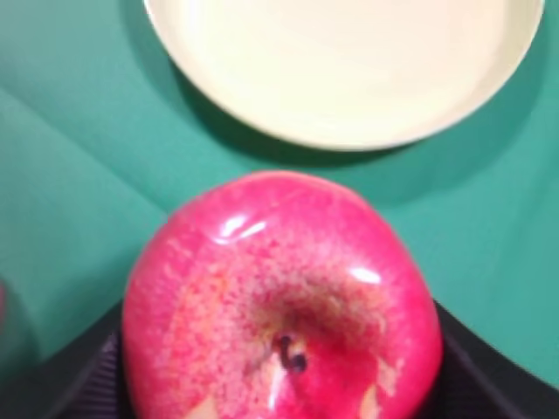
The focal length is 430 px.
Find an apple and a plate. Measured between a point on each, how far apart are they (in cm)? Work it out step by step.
Apple: pixel (278, 303), depth ≈ 8.5 cm
Plate: pixel (334, 74), depth ≈ 22.1 cm
Gap in the image plane ≈ 9.0 cm
Depth gap = 22.1 - 8.5 = 13.6 cm
Distance = √(gap in the image plane² + depth gap²) = √(9.0² + 13.6²) = 16.3 cm
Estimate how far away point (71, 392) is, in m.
0.07
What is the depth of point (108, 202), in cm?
20.3
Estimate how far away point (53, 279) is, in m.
0.19
